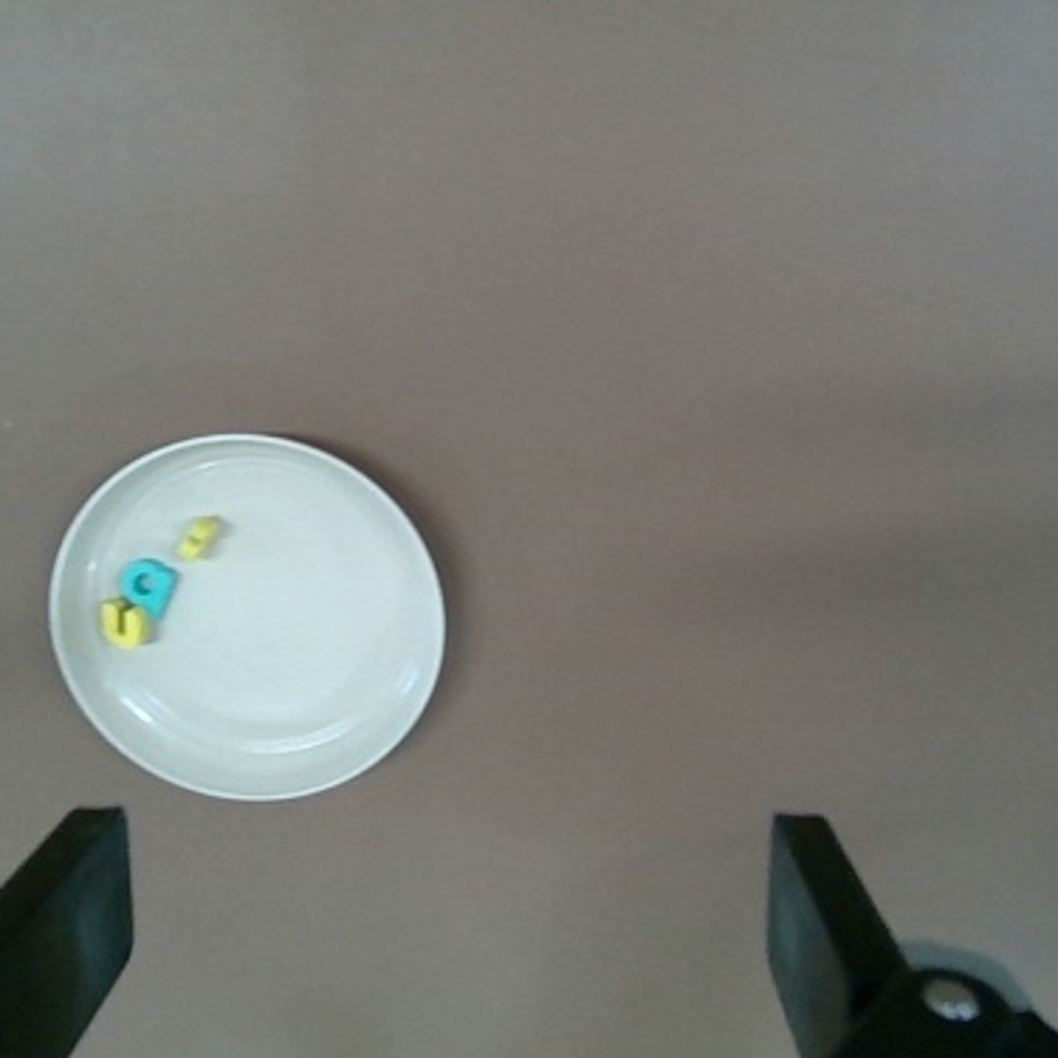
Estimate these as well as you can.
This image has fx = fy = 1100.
Before I do anything, I need to know how wide the plate is. In centimetres, please.
Answer: 19.9 cm
